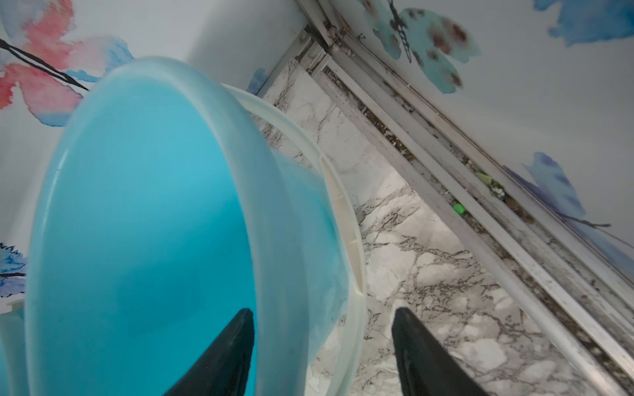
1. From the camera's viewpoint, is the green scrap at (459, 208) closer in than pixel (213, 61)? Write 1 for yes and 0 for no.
1
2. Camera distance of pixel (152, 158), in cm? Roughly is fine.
15 cm
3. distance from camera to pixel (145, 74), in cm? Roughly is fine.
10 cm
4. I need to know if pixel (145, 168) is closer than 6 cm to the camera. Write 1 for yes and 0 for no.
0
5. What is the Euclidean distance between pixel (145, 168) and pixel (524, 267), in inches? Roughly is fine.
12 in
